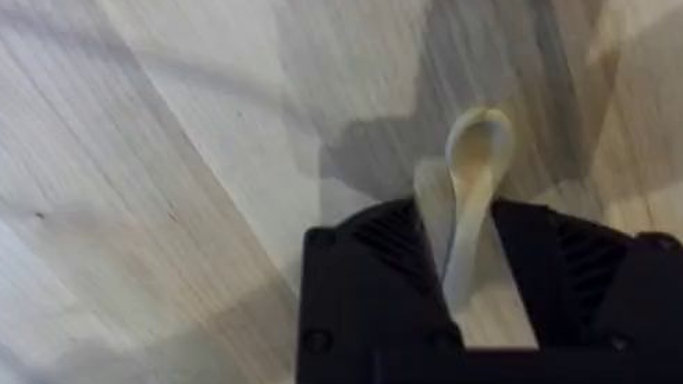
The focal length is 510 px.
Find the depth of point (125,274). Reply in plain English. It's about 22.6 centimetres away.
What depth does the camera see point (264,70) at? Reply in plain English. 17.7 centimetres, roughly.
Find the depth of point (296,142). Reply in plain English. Maybe 19.2 centimetres.
Determine whether point (260,153) is positioned at a distance of less than 15 centimetres from the camera. Return a boolean. false
